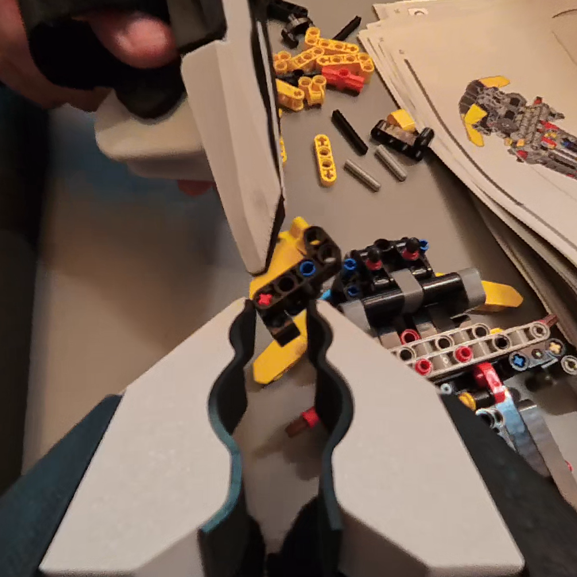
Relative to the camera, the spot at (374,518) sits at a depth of 7 cm.
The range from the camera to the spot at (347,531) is 6 cm.
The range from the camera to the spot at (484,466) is 7 cm.
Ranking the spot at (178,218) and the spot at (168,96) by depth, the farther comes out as the spot at (178,218).
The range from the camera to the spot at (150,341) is 19 cm.
